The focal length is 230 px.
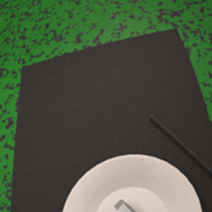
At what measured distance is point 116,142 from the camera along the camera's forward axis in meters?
0.319

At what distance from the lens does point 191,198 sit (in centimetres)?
24.4

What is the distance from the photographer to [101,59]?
0.395 m

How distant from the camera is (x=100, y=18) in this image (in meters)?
0.446

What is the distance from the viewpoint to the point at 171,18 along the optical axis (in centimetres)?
40.2

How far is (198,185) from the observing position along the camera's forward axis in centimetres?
26.6

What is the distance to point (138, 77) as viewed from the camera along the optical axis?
0.360 metres

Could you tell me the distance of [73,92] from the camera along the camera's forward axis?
1.237 feet

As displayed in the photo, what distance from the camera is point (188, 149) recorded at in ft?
0.935
